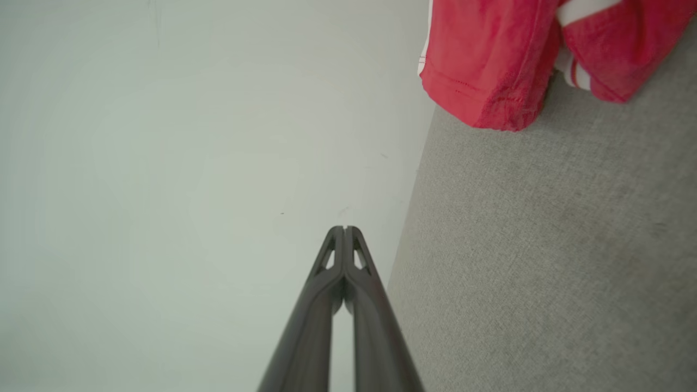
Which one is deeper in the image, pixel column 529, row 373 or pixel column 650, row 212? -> That would be pixel column 529, row 373.
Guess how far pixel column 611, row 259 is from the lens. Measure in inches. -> Close to 4.8 inches.
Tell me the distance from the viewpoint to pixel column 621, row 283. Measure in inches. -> Its depth is about 4.5 inches.
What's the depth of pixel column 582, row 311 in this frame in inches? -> Roughly 5.2 inches.
